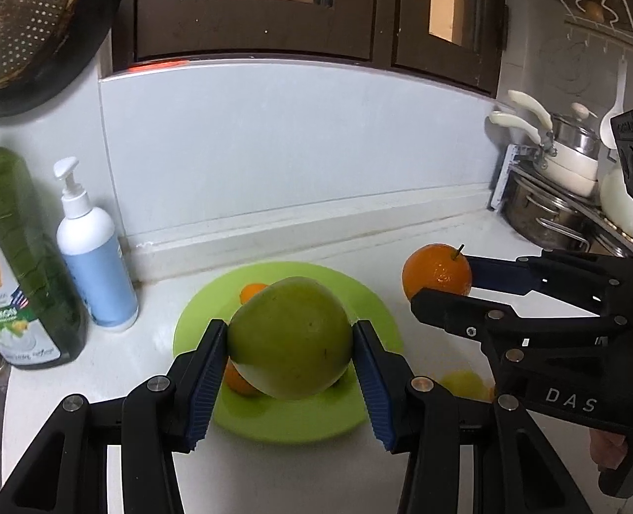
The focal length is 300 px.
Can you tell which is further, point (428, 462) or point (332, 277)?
point (332, 277)

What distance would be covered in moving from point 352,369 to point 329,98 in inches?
12.00

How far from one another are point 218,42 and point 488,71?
0.582 meters

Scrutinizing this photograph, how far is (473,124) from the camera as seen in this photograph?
0.480 metres

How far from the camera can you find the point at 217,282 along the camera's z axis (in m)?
0.324

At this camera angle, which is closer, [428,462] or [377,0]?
[428,462]

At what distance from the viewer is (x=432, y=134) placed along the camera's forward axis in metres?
0.447

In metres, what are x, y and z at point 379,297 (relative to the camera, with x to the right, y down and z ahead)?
(0.077, 0.049, 0.364)

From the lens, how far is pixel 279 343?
97 mm

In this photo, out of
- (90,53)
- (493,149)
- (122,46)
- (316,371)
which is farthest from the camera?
(493,149)

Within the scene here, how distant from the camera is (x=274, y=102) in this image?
0.307 meters

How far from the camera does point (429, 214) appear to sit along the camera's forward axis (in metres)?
0.532

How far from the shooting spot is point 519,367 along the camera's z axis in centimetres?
7.8

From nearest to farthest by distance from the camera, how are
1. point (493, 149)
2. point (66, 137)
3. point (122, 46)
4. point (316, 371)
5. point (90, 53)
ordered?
point (316, 371), point (90, 53), point (66, 137), point (122, 46), point (493, 149)

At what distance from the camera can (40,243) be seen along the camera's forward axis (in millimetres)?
181

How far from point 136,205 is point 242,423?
0.255m

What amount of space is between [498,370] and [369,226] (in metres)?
0.390

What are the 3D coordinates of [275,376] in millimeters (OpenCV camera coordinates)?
(-13, 41, 97)

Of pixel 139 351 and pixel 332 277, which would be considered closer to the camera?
pixel 139 351

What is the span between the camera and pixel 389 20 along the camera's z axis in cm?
36.1

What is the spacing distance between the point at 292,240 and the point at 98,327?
0.273 metres

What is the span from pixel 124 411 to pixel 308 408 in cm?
19.7

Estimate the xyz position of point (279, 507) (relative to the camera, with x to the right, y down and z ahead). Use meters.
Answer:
(-0.021, 0.183, 0.163)
